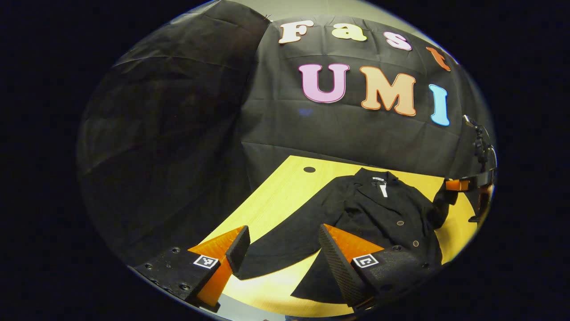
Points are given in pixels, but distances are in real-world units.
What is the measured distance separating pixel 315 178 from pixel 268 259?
0.36 metres

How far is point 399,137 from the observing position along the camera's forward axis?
59.3 cm

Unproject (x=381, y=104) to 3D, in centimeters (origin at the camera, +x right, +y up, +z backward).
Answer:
(52.5, 35.4, -57.2)

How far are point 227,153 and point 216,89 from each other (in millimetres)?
424

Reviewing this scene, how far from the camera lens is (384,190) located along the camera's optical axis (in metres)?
0.39

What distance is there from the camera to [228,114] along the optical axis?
726 mm

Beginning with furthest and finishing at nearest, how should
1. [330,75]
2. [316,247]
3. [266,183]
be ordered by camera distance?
1. [330,75]
2. [266,183]
3. [316,247]

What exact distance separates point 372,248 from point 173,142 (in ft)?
2.11

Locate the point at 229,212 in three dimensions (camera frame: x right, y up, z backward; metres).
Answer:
(-0.380, -0.395, -0.858)

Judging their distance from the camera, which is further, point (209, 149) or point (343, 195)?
point (209, 149)

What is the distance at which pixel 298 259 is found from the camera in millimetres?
207

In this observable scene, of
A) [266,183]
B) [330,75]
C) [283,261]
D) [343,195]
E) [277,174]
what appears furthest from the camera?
[330,75]

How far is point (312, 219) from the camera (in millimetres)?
307

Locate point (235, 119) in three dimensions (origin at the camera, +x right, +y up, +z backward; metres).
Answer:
(-0.308, 0.298, -0.800)

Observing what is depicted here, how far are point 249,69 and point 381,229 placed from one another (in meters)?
1.13

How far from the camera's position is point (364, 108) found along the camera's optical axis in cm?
62.9

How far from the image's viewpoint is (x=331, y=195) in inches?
15.56

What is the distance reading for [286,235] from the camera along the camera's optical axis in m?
0.27

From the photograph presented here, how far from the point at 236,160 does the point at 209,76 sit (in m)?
0.62

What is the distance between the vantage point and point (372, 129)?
0.65m

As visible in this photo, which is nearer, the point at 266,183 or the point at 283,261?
the point at 283,261

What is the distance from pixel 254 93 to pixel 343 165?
2.434ft
